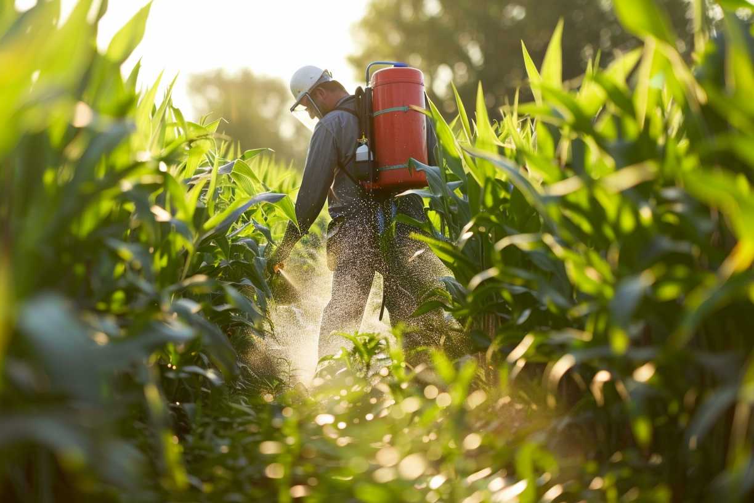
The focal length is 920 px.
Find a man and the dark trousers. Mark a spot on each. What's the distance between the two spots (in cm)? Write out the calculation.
Man: pixel (360, 223), depth: about 466.6 cm
Dark trousers: pixel (397, 276), depth: about 439.4 cm
Difference across the image: about 30.8 cm
Depth difference = 466.6 - 439.4 = 27.2 cm
Total distance = sqrt(difference across the image^2 + depth difference^2) = sqrt(30.8^2 + 27.2^2) = 41.1 cm
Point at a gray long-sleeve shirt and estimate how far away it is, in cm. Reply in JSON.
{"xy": [334, 177], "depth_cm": 471.1}
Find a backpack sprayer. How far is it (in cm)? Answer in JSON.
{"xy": [391, 129], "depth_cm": 461.2}
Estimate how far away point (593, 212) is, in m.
2.315
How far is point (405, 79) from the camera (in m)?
4.660
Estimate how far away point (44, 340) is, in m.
1.841
